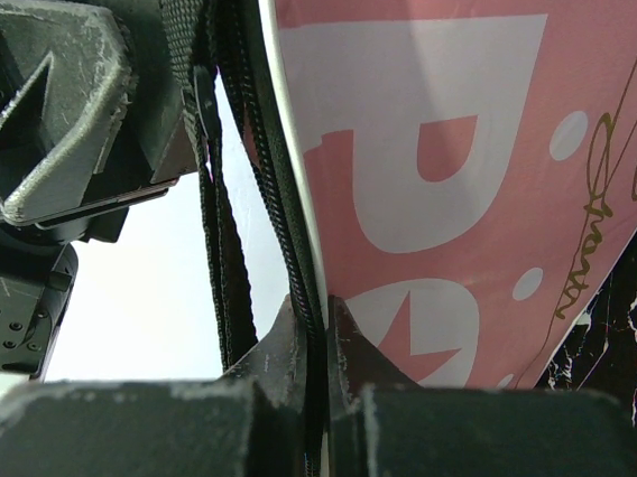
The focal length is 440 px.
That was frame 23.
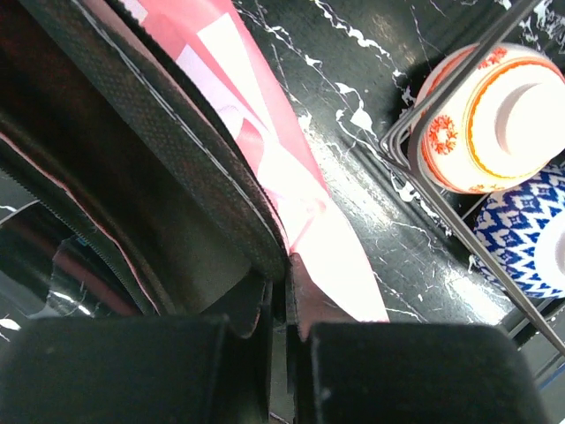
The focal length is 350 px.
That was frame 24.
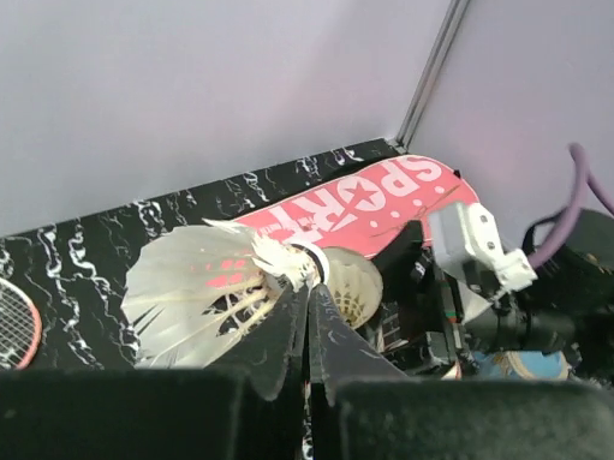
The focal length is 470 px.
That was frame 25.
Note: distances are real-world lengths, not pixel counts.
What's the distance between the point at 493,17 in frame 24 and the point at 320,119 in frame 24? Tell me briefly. roughly 16.1 cm
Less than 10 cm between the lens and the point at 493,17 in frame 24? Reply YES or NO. NO.
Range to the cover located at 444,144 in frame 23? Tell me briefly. Roughly 16.1 cm.
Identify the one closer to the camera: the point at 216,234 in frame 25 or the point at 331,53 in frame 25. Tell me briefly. Going with the point at 216,234 in frame 25.
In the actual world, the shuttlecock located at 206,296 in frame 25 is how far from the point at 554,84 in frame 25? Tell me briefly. It's about 88.4 cm.
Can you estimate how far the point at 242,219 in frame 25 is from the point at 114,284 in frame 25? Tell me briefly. The distance is about 23.6 cm.
